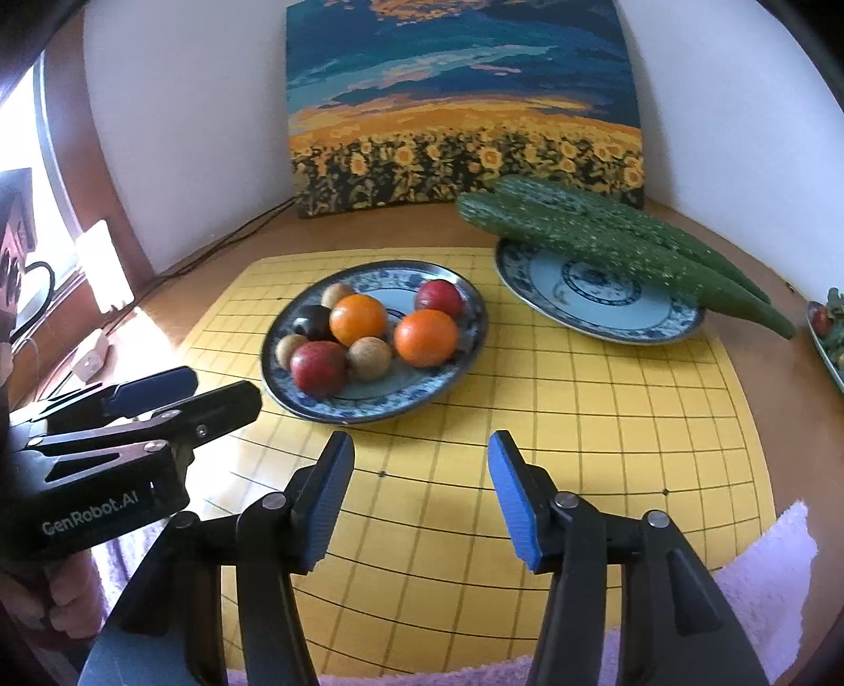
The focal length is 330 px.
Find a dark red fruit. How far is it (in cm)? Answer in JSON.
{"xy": [317, 363], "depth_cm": 16.0}
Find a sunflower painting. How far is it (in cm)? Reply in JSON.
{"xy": [420, 101], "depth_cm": 32.1}
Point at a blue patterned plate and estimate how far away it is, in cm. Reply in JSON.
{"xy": [394, 282], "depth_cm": 24.6}
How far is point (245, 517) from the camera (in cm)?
6.5
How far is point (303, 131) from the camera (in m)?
0.354
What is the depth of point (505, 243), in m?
0.249
